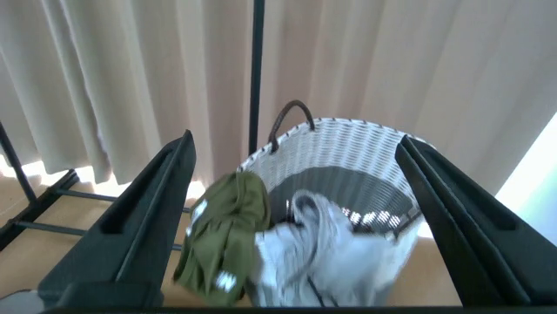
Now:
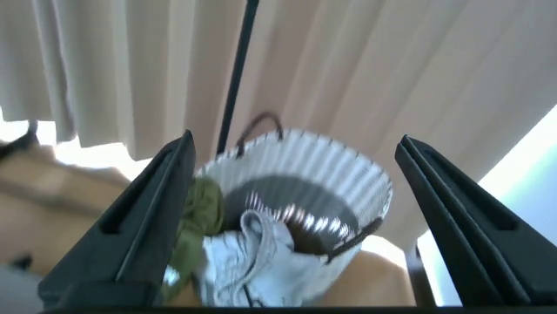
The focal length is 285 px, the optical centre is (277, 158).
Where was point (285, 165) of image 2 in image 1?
[321, 155]
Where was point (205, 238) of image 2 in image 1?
[257, 234]
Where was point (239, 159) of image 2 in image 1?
[274, 153]
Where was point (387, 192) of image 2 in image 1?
hidden
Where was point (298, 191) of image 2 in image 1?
[340, 182]
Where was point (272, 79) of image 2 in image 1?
[291, 73]
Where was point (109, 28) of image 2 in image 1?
[126, 57]
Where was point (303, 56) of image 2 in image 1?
[318, 41]
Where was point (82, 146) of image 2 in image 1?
[119, 182]
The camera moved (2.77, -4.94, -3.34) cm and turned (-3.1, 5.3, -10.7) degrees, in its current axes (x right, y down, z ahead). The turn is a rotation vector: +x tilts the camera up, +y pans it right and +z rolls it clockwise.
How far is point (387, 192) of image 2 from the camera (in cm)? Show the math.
Match in image 1: hidden, so can't triangulate
Estimated depth ≈ 70.2 cm
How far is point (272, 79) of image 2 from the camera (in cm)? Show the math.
Match in image 1: (291, 73)
Lens distortion: small
With the camera's turn undone = (291, 73) rotated by (3.1, -5.3, 10.7) degrees = (282, 58)
Parallax in y = 58 − 79 = -21 px
Pixels from centre = 58 − 158 = -100 px
Depth = (focal length × move down − pixels from centre × move ahead) ÷ parallax = (285 × (-4.94) − (-100) × (-3.34)) ÷ (-21) = (-1407.9 − 334) ÷ (-21) = -1741.9 ÷ (-21) = 82.9 cm
